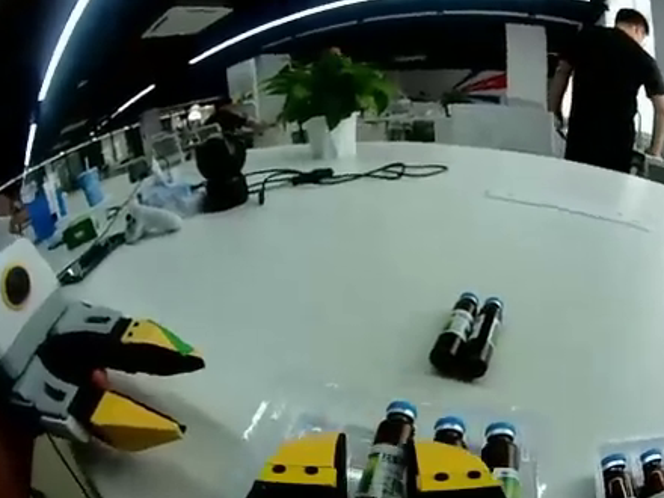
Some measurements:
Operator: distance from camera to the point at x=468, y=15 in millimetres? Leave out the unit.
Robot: 4076
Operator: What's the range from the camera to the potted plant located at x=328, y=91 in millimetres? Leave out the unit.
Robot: 762
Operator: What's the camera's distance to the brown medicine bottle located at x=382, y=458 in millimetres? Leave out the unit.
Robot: 91
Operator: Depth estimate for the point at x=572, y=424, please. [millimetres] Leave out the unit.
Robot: 114
